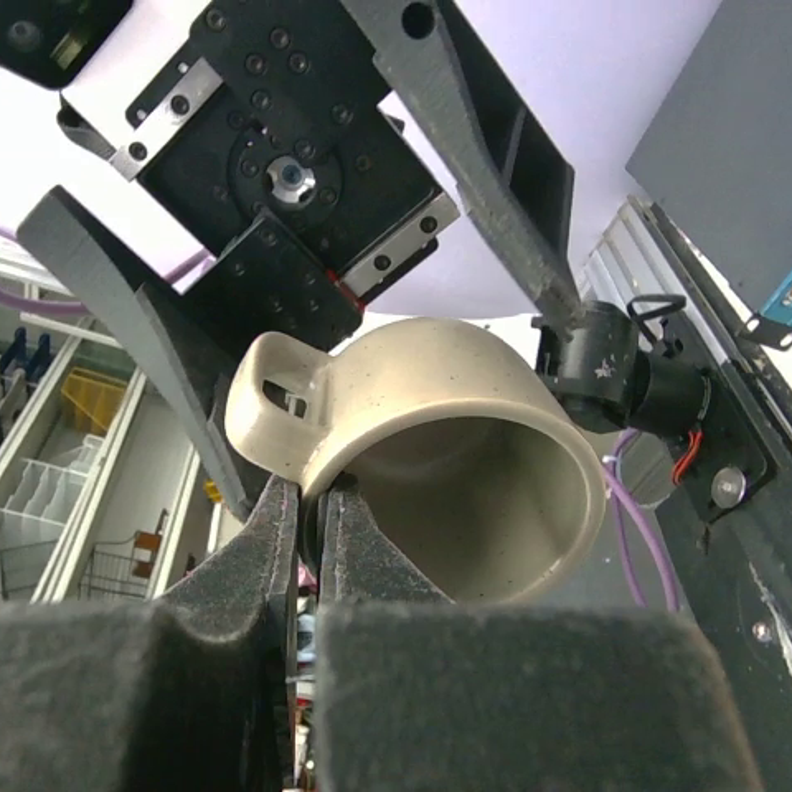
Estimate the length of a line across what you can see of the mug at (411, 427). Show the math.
Actual span ≈ 8.6 cm
Edge pixels: (263, 336), (592, 540)
Span in the image = √((592 − 263)² + (540 − 336)²) = 387 px
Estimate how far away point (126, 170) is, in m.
0.201
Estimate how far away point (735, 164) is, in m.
0.493
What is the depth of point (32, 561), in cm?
221.6
